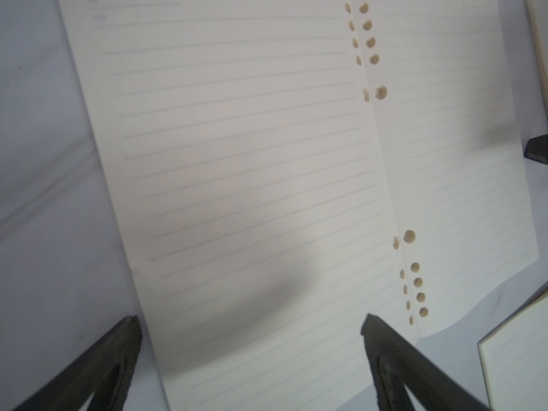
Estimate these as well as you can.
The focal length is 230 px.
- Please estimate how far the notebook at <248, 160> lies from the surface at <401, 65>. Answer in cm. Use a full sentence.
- The distance separating the notebook at <248, 160> and the surface at <401, 65> is roughly 11.9 centimeters.
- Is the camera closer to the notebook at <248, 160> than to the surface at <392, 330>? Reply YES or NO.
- NO.
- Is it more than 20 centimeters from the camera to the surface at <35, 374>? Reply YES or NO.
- NO.
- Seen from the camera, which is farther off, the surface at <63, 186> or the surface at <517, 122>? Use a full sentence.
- Between the surface at <63, 186> and the surface at <517, 122>, the object deeper in the scene is the surface at <517, 122>.
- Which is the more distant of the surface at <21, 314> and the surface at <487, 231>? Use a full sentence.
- Depth comparison of the surface at <21, 314> and the surface at <487, 231>: the farther is the surface at <487, 231>.
